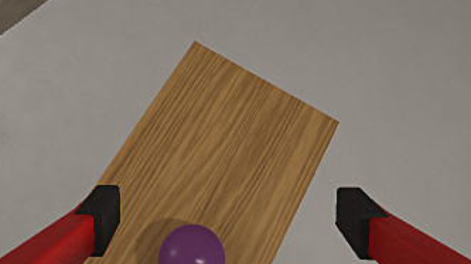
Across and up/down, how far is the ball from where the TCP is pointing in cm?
Left 2.4 centimeters / down 13.3 centimeters
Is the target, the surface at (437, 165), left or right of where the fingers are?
Right
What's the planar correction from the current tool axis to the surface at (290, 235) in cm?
Right 8.2 centimeters / down 14.6 centimeters
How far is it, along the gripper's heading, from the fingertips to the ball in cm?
20.4 centimeters
